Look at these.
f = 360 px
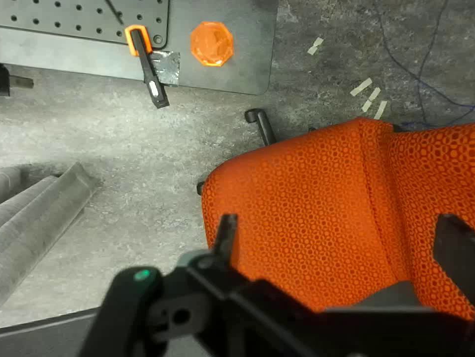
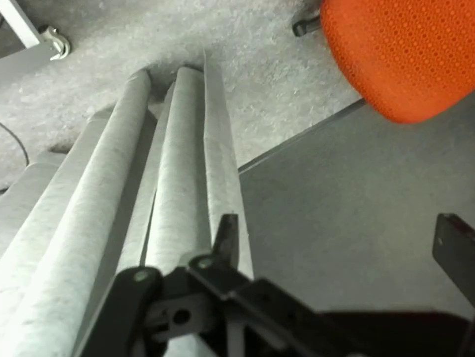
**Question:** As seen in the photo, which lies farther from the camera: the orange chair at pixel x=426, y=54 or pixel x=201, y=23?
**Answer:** pixel x=201, y=23

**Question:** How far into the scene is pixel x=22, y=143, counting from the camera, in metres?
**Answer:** approximately 1.5 metres

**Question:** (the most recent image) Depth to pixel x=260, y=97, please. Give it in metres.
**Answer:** approximately 1.5 metres

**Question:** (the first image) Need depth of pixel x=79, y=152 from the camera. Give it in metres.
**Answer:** approximately 1.3 metres

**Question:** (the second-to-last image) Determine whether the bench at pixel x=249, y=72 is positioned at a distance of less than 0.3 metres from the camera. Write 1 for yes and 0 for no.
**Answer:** 0

